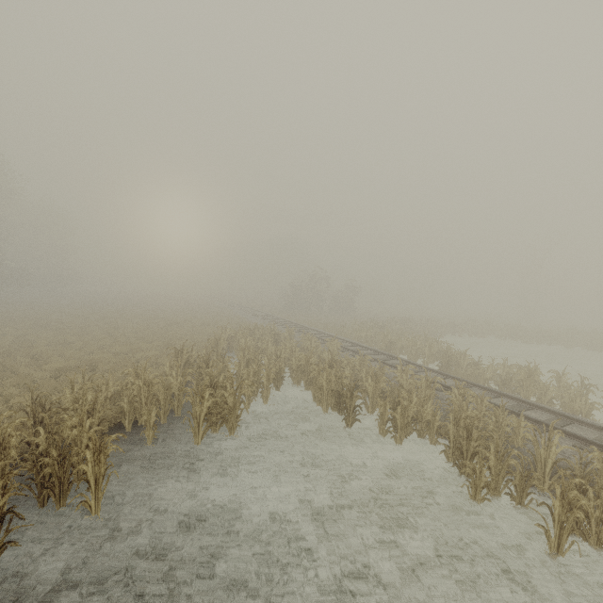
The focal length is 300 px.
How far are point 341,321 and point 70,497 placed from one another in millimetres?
32558

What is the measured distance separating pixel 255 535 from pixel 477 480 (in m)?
5.19

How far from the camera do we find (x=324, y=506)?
22.7ft

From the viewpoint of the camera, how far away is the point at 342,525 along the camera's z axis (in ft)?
21.1

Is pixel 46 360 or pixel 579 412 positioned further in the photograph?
pixel 46 360

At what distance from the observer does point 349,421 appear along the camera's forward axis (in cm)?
1050

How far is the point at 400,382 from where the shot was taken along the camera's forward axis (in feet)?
41.7

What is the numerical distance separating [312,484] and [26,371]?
1346 centimetres

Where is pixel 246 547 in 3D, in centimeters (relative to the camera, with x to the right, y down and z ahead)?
(-104, 466, 570)

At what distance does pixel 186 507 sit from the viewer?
21.6 ft

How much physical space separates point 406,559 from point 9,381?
48.6 feet

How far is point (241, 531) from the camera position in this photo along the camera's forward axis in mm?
6051

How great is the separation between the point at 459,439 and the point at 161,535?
24.0 ft

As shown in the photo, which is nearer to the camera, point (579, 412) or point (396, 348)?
point (579, 412)

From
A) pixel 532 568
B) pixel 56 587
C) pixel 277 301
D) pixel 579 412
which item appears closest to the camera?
pixel 56 587

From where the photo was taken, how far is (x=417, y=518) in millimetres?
6777

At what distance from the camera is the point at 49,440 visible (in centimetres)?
620

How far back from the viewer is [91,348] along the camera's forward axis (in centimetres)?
1758

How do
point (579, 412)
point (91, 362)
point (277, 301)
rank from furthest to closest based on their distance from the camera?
point (277, 301) > point (91, 362) > point (579, 412)

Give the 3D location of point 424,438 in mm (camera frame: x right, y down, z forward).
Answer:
(4094, 4565, 10039)

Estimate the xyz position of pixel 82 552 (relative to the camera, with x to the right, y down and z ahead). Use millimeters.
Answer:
(-3902, 4473, 5371)

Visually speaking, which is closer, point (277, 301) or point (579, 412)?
point (579, 412)
